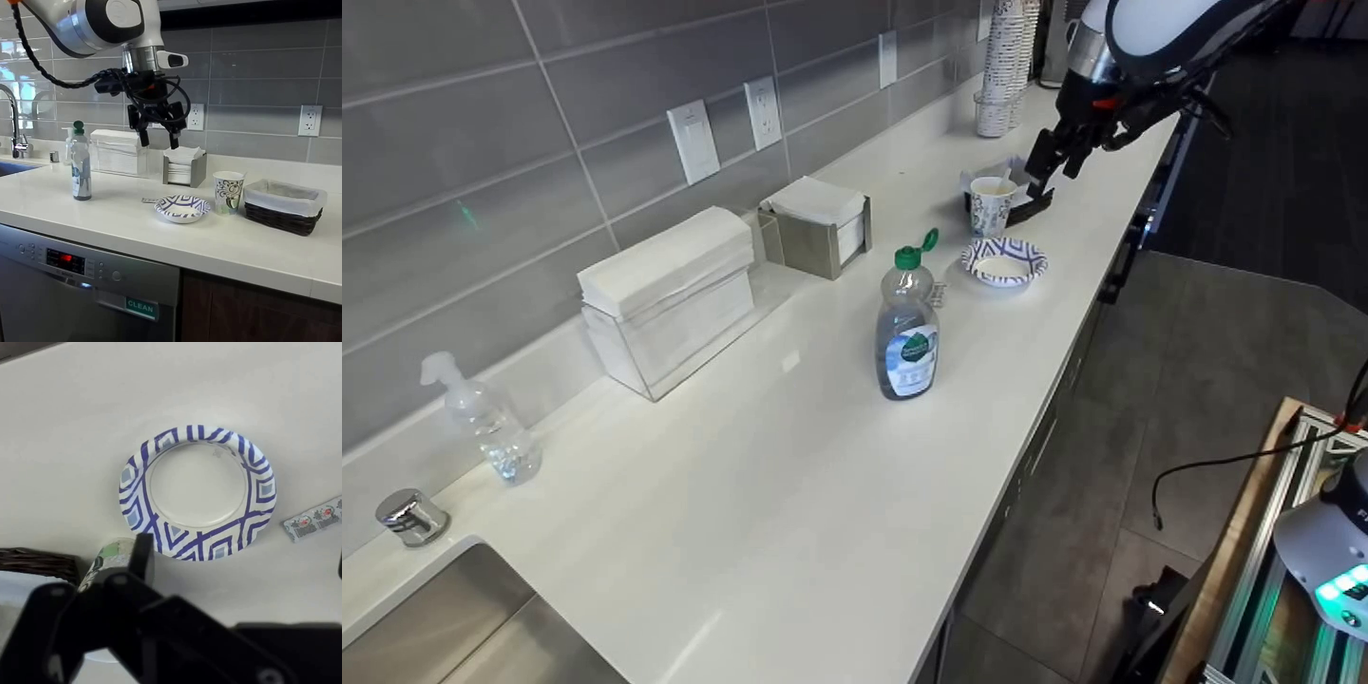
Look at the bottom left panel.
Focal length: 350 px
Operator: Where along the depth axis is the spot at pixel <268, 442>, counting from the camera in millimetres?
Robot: Approx. 331 mm.
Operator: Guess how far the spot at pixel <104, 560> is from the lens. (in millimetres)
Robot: Approx. 369 mm.
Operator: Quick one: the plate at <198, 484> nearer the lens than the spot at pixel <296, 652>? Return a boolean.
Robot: False
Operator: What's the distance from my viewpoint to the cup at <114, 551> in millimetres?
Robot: Approx. 381 mm.
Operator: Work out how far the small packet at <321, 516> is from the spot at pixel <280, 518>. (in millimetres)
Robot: Approx. 42 mm.
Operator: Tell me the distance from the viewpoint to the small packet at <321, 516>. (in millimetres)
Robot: Approx. 366 mm.
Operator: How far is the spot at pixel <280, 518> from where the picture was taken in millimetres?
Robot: Approx. 377 mm.
